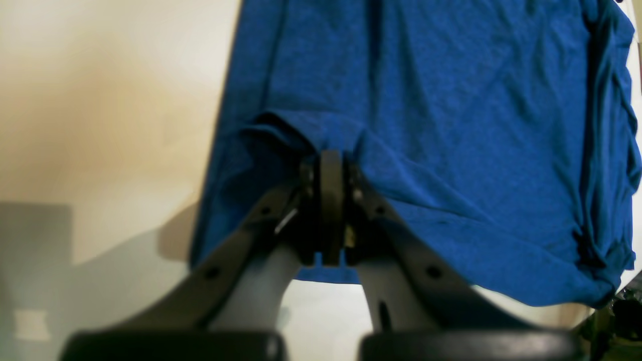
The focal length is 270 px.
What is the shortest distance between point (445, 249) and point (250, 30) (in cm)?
19.6

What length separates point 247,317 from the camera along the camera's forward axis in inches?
2.62

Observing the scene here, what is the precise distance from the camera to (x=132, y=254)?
0.120 m

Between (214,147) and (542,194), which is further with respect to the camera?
(542,194)

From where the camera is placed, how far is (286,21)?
0.149 meters

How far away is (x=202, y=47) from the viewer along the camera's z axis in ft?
0.406

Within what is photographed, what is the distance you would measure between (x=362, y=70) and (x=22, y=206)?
0.589ft

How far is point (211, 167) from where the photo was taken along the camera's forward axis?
5.21 inches

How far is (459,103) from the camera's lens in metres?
0.221

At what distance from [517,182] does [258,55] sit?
0.855 ft

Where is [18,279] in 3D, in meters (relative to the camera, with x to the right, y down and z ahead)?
(-0.120, 0.038, 0.104)

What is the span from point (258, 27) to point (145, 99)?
0.217 ft

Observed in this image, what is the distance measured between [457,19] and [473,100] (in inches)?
2.56

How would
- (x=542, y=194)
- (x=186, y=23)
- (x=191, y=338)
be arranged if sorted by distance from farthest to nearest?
(x=542, y=194) > (x=186, y=23) > (x=191, y=338)

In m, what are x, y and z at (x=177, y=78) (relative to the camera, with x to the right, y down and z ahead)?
(-0.066, -0.046, 0.120)

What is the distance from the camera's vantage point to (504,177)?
0.254 m

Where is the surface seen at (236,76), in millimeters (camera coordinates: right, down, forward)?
(-45, -54, 138)

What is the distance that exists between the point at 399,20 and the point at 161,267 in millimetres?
204

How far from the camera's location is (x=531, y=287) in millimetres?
255

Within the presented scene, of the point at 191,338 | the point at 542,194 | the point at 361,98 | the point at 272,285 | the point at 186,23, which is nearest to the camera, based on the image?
the point at 191,338

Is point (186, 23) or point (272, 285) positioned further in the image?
point (186, 23)

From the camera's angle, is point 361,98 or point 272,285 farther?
point 361,98

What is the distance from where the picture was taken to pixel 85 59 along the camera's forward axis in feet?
0.346
